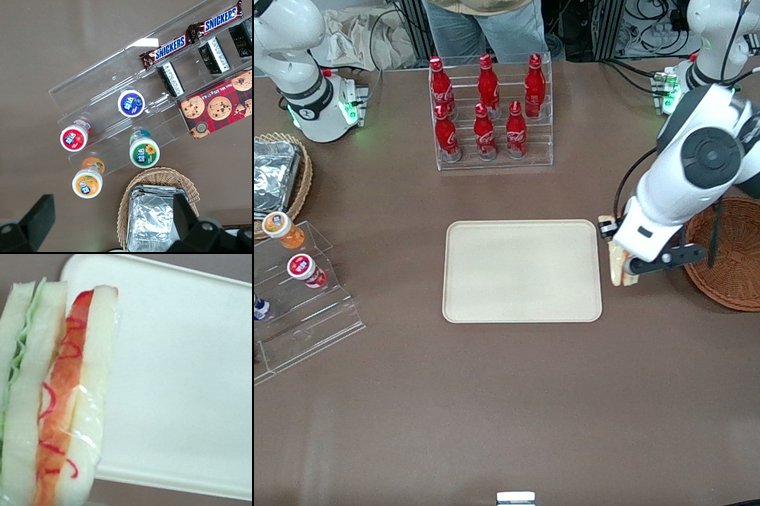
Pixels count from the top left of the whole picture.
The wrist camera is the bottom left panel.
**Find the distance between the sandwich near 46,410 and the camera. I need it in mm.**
127 mm

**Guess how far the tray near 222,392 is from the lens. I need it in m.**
0.450 m

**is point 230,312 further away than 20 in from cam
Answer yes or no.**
No

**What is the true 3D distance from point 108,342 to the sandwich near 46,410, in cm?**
4.2 cm

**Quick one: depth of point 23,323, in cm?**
15.5 cm

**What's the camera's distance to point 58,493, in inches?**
4.6 in

